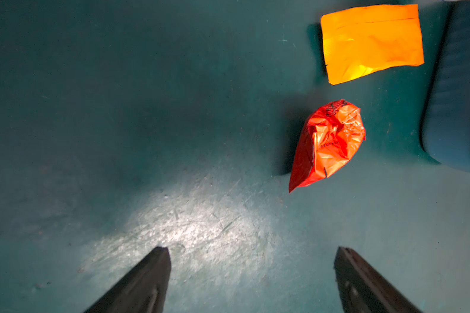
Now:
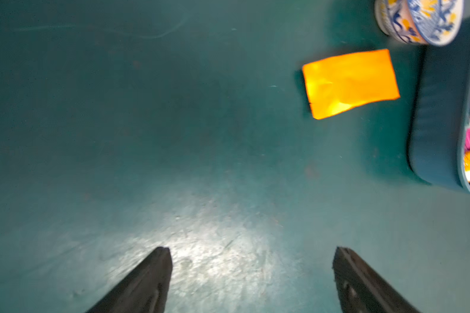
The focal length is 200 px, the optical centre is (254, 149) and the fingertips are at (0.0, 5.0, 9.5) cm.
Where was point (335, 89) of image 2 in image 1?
[355, 49]
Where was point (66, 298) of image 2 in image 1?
[27, 293]
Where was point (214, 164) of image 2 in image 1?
[211, 134]
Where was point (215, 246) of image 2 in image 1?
[212, 228]
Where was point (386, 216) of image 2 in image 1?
[392, 197]
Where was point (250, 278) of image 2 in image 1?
[250, 262]
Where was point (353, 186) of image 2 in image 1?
[363, 165]
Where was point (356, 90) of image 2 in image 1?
[378, 51]
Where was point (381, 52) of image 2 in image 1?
[409, 7]
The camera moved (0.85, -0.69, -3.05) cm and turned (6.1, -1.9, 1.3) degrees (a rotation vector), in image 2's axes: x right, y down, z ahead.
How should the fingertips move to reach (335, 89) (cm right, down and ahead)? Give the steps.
Match in image 1: (355, 49)
Lens distortion: small
With the camera's turn undone = (355, 49) rotated by (-6.1, 1.9, -1.3) degrees = (357, 71)
Disparity in x = 357 - 335 = 22 px
Pixels from centre = 357 - 254 = 103 px
Depth = (focal length * move right - pixels from centre * move ahead) / disparity = (200 * 0.85 - 103 * (-3.05)) / 22 = (170 - (-314.15)) / 22 = 484.15 / 22 = 22.0 cm
Right of the camera: about 8.9 cm
Down from the camera: about -6.2 cm
Offset = (right, down, depth) - fingertips = (8.9, -6.2, 22.0) - (0.0, 5.0, 9.5) = (8.9, -11.2, 12.5) cm
Between the fingers? no
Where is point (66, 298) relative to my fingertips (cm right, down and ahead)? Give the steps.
Match in image 1: (27, 293)
Lens distortion: small
With the camera's turn undone = (27, 293) rotated by (-6.1, 1.9, -1.3) degrees = (26, 327)
Disparity in x = 26 - 66 = -40 px
Pixels from centre = 26 - 254 = -228 px
Depth = (focal length * move right - pixels from centre * move ahead) / disparity = (200 * 0.85 - (-228) * (-3.05)) / (-40) = (170 - 695.4) / (-40) = -525.4 / (-40) = 13.1 cm
Right of the camera: about -12.4 cm
Down from the camera: about 9.2 cm
Offset = (right, down, depth) - fingertips = (-12.4, 9.2, 13.1) - (0.0, 5.0, 9.5) = (-12.4, 4.2, 3.6) cm
Between the fingers? no
